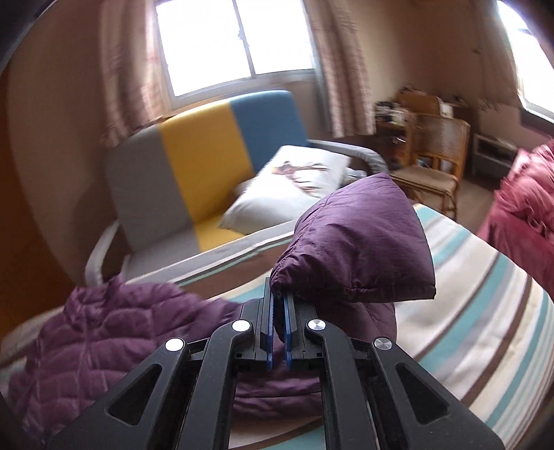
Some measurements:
How much farther off is pixel [367, 125] than pixel [103, 250] in inches? Tell me briefly.
Around 24.5 inches deeper.
Give me the direct distance from pixel [103, 250] to pixel [367, 125]. [inches] Tell me briefly.
It's about 65.1 inches.
What's the range from the camera to pixel [382, 259] in inches? Tell me briefly.
Roughly 3.8 inches from the viewpoint.
Guess how far pixel [392, 365] is from the lens. [inches] Tell me briefly.
Roughly 2.1 inches.
